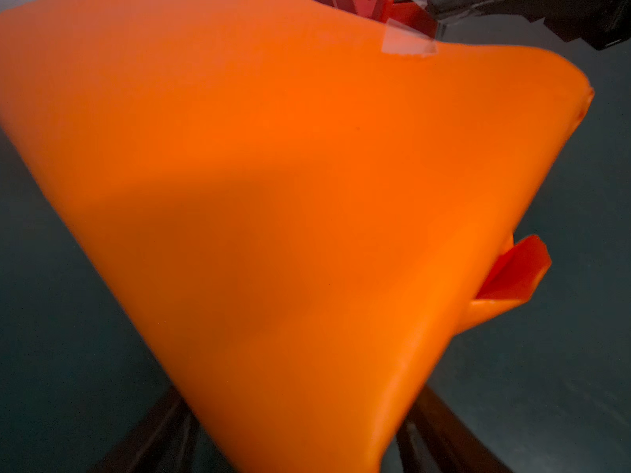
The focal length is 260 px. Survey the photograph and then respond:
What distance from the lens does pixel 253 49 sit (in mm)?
79

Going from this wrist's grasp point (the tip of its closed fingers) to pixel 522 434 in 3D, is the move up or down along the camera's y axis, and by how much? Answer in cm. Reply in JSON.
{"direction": "down", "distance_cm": 2.7}

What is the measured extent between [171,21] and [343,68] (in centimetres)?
6.2

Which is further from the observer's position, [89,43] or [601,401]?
[601,401]

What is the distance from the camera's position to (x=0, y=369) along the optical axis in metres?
0.11

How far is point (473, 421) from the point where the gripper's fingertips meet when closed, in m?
0.08

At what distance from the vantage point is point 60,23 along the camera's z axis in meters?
0.08

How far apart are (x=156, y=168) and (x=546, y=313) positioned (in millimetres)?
183

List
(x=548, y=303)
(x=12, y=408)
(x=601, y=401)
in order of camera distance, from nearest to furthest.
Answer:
(x=12, y=408) → (x=601, y=401) → (x=548, y=303)

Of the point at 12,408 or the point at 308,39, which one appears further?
the point at 12,408

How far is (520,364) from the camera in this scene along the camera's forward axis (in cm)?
13.0

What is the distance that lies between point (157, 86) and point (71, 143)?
2.7 centimetres

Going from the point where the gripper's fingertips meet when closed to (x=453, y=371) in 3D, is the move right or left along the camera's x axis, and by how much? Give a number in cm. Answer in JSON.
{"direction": "right", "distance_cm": 7.0}

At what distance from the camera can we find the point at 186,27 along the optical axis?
8.3 cm

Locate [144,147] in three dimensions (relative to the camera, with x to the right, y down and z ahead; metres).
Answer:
(-0.045, -0.022, 0.066)

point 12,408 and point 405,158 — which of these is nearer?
point 405,158

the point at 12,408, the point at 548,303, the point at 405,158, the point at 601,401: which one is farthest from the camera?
the point at 548,303

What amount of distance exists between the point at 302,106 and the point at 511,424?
0.14m

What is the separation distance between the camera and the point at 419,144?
67 mm

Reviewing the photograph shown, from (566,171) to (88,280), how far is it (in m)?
0.31

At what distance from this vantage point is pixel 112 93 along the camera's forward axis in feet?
0.24

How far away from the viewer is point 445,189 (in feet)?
0.21

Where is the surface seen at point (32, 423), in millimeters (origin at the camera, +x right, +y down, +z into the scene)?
(-115, 71, 102)

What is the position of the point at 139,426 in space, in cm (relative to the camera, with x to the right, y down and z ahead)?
(-4.4, 4.4, 6.4)

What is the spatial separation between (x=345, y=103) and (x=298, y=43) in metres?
0.03

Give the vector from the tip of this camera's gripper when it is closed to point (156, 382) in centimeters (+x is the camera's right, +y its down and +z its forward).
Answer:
(-6.2, 1.2, 1.7)

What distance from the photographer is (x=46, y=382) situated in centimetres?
10.9
